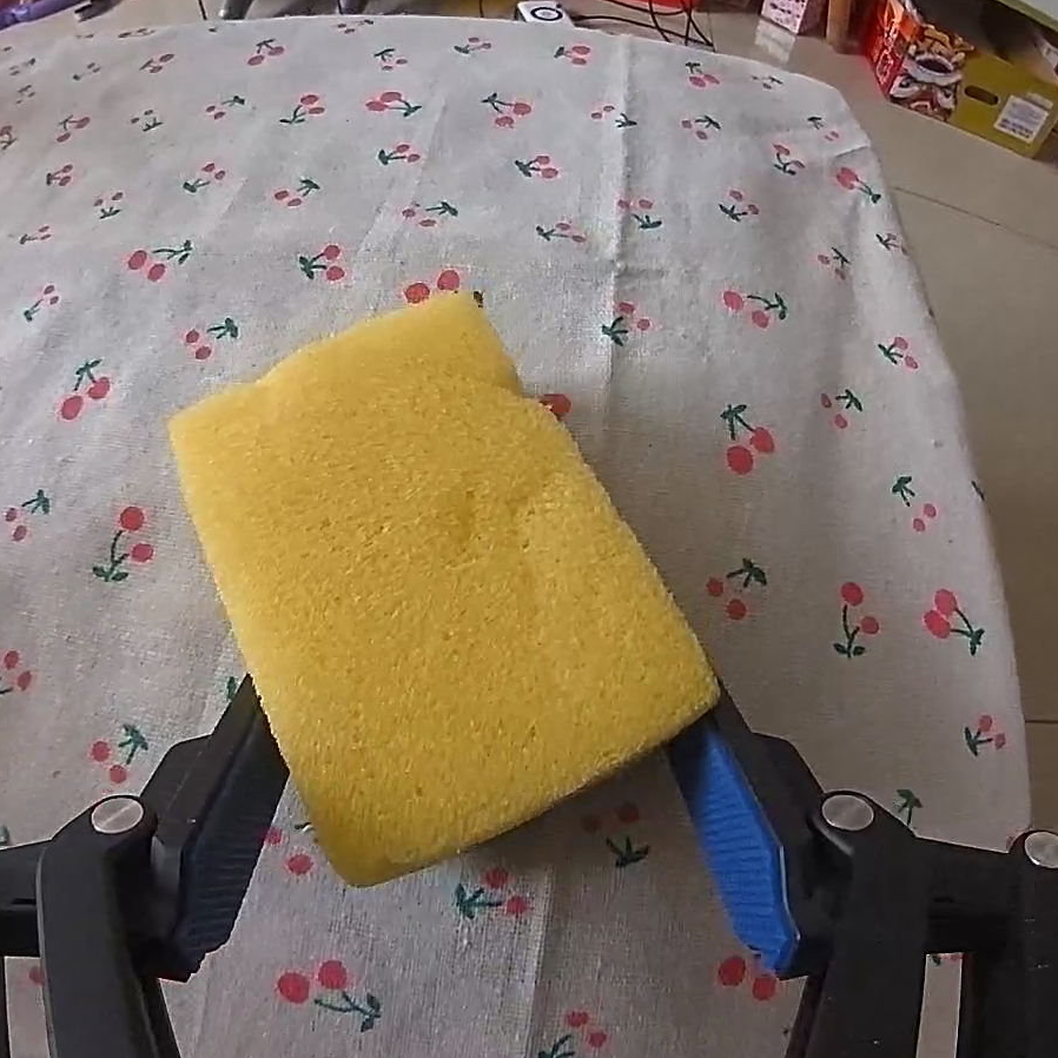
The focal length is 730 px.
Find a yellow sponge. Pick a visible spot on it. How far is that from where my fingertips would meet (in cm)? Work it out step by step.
Where the fingertips would meet: pixel (488, 688), depth ≈ 12.9 cm
Yellow sponge: pixel (444, 579), depth ≈ 10.3 cm
Forward = object depth − fingertip depth = 10.3 − 12.9 = -2.6 cm
Right of the fingertips ≈ -0.7 cm
Down from the fingertips ≈ -2.3 cm
Distance = √(forward² + right² + down²) = √((-2.6)² + (-0.7)² + (-2.3)²) = 3.5 cm
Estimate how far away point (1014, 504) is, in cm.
50.8
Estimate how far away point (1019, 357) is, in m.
0.58
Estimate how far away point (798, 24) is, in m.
0.83
